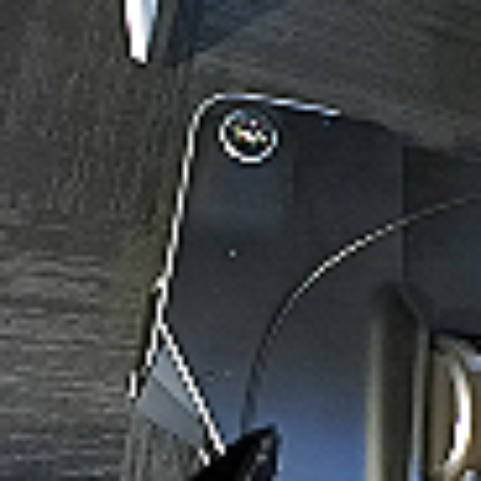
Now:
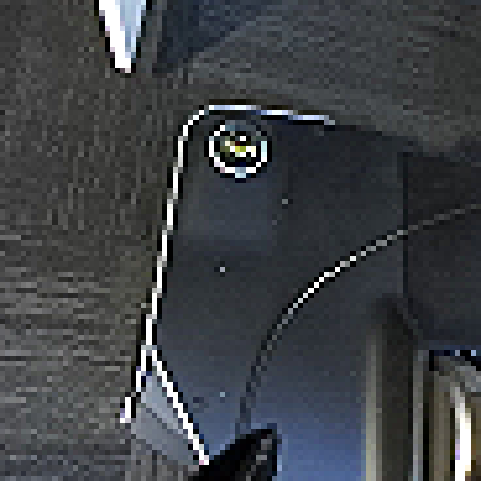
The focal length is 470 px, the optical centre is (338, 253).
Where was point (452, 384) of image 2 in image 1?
[452, 362]
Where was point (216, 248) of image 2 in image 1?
[227, 232]
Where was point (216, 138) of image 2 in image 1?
[227, 126]
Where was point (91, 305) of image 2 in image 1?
[91, 287]
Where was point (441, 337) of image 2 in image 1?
[440, 320]
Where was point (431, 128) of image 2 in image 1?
[428, 124]
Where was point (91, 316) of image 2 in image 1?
[92, 297]
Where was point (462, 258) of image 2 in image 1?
[459, 249]
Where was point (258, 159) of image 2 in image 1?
[267, 147]
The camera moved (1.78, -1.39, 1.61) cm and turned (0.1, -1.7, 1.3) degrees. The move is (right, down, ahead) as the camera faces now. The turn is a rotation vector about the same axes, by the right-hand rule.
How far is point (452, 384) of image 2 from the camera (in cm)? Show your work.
Same point in image 1: (452, 362)
Lens distortion: small
With the camera's turn undone = (452, 362) rotated by (-0.1, 1.7, -1.3) degrees = (469, 361)
Parallax in y = 361 - 384 = -23 px
Pixels from centre = 361 - 253 = 108 px
Depth = (focal length * move down - pixels from centre * move ahead) / parallax = (470 * (-1.39) - 108 * 1.61) / (-23) = (-653.3 - 173.88) / (-23) = -827.18 / (-23) = 36.0 cm
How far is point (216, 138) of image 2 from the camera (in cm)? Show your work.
Same point in image 1: (227, 126)
Lens distortion: small
With the camera's turn undone = (227, 126) rotated by (-0.1, 1.7, -1.3) degrees = (239, 130)
Parallax in x = 239 - 216 = 23 px
Pixels from centre = 239 - 338 = -99 px
Depth = (focal length * move right - pixels from centre * move ahead) / parallax = (470 * 1.78 - (-99) * 1.61) / 23 = (836.6 - (-159.39)) / 23 = 995.99 / 23 = 43.3 cm
